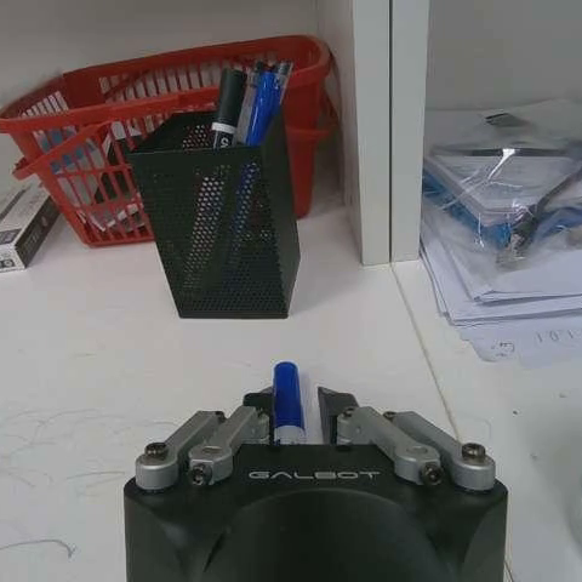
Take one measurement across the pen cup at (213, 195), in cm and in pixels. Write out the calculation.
Real size ≈ 13.0 cm
Endpoints: (204, 113), (227, 318)
Size in pixels = √((227 − 204)² + (318 − 113)²) = 206 px
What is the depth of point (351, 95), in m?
0.280
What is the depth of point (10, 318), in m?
0.336
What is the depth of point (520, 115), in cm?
43.6
